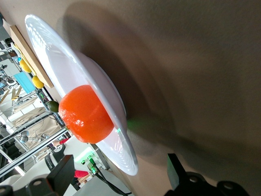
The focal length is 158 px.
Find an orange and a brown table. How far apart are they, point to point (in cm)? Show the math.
Orange: at (86, 114), depth ≈ 17.3 cm
Brown table: at (196, 61), depth ≈ 8.2 cm
Offset in the image plane ≈ 9.1 cm
Depth offset = 17.3 − 8.2 = 9.1 cm
Straight-line distance = √(offset in the image plane² + depth offset²) = √(9.1² + 9.1²) = 12.9 cm
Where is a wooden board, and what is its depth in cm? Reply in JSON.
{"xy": [28, 53], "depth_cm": 56.3}
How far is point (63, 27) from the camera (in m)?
0.201
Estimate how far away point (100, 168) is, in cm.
70.2
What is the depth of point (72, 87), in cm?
25.7
